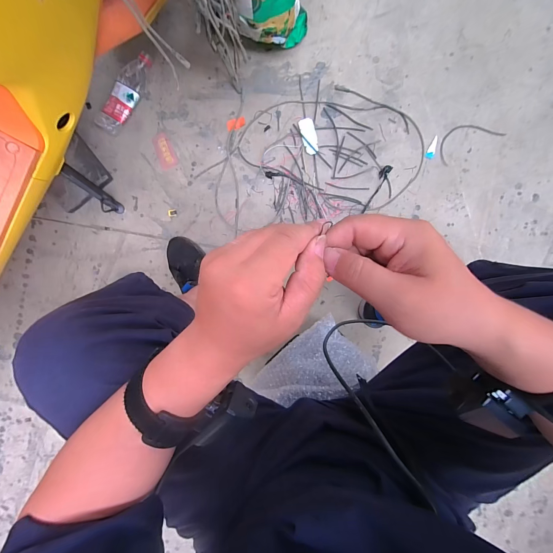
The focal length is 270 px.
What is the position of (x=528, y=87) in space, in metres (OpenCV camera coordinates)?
(0.646, -0.485, 0.702)

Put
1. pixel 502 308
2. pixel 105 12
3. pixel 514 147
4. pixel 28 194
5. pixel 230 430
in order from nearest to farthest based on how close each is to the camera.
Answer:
pixel 502 308, pixel 230 430, pixel 105 12, pixel 28 194, pixel 514 147

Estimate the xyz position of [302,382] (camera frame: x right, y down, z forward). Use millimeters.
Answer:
(51, 210, 542)

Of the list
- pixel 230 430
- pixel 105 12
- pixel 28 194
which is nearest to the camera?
pixel 230 430

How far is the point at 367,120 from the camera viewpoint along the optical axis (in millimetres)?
723

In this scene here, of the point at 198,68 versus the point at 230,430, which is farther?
the point at 198,68

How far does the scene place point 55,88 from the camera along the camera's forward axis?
45.9 cm

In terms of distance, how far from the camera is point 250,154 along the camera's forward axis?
0.738 m

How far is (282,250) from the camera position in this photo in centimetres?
16.4

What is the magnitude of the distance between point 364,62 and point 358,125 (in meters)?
0.156

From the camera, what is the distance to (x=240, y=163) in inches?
29.28

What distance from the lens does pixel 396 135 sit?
2.364 ft

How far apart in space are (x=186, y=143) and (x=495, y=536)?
141.7 cm

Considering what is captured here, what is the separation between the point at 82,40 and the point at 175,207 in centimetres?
37.7

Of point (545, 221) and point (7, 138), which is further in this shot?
point (545, 221)

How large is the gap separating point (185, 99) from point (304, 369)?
2.463 ft

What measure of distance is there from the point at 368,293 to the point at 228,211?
64.5 centimetres

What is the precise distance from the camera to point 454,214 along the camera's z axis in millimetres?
729

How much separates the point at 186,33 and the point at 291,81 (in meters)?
0.299

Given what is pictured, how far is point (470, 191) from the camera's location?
0.719m

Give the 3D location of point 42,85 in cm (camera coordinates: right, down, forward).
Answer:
(-36.9, -30.1, 43.2)

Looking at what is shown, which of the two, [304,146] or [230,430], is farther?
[304,146]

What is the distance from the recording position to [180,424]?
0.212 metres
